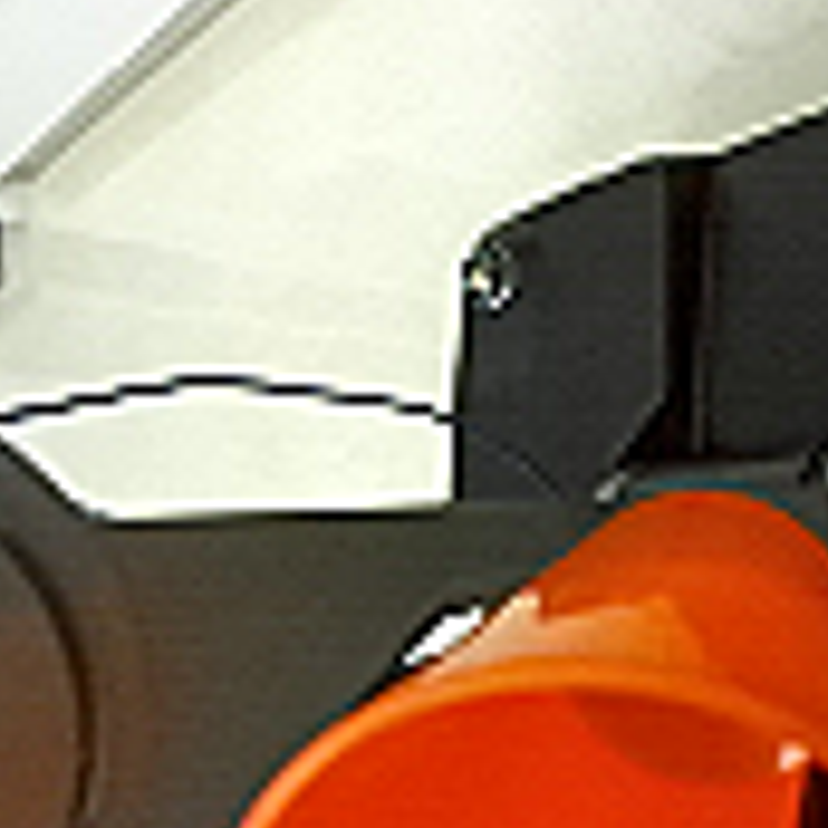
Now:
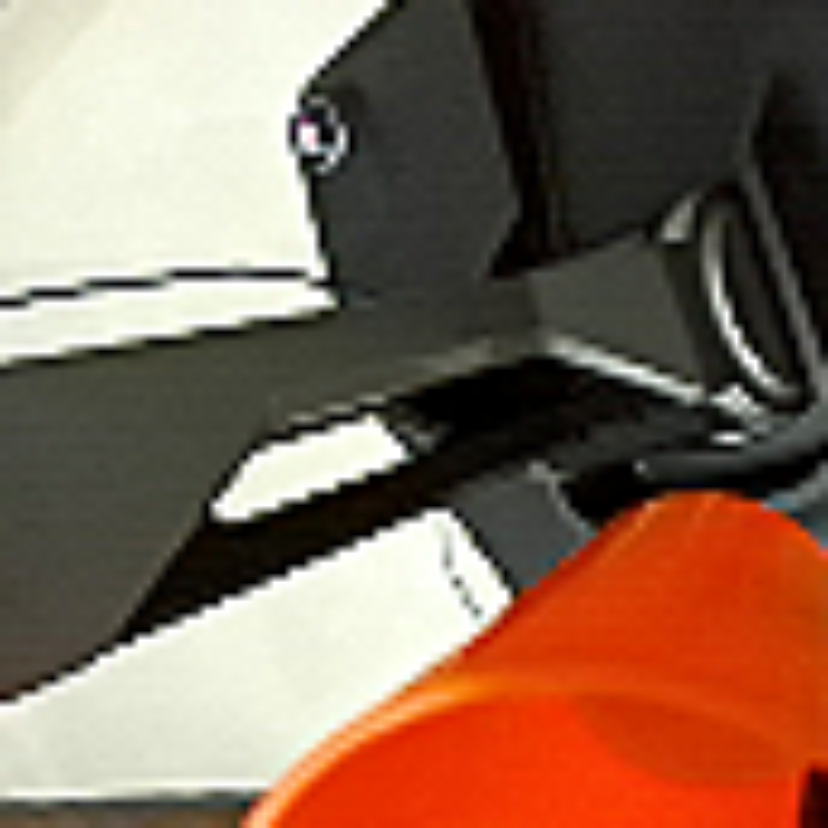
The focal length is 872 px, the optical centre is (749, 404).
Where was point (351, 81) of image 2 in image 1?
[534, 241]
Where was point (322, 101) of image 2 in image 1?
[501, 249]
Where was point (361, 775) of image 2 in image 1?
on the gripper
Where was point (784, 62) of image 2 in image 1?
out of view
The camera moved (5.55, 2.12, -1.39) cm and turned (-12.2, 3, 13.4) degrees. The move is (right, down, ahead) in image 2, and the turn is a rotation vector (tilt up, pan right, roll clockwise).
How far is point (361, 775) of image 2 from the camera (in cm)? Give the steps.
Same point in image 1: it moves with the camera, so can't triangulate
Depth by eye ~ 11.7 cm
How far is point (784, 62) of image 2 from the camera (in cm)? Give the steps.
Same point in image 1: out of view, so can't triangulate
Depth by eye ~ 46.5 cm
